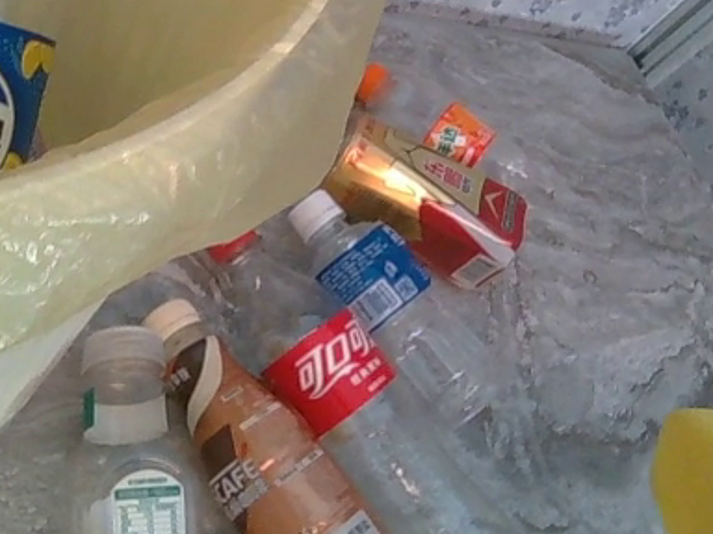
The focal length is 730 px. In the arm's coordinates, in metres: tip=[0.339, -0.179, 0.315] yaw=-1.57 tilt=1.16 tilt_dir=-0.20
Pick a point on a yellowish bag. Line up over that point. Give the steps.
Yellowish bag: at (54, 232)
Going straight down, the gripper lands: below the picture
Error right in the picture: about -0.035 m
Error up in the picture: about 0.025 m
Picture right, in the arm's axes = (cos(yaw), sin(yaw)) = (cos(-1.57), sin(-1.57)) = (0.001, -1.000)
Picture up, in the arm's axes = (-sin(yaw), cos(yaw)) = (1.000, 0.001)
Move = error right * picture right + error up * picture up = -0.035 * (0.001, -1.000) + 0.025 * (1.000, 0.001) = (0.025, 0.035) m
Target = tip + move = (0.339, -0.179) + (0.025, 0.035) = (0.364, -0.144) m
Distance to move = sqrt(0.025^2 + 0.035^2) = 0.043 m
Lined up already (within 0.02 m)? 0.043 >= 0.02, so no
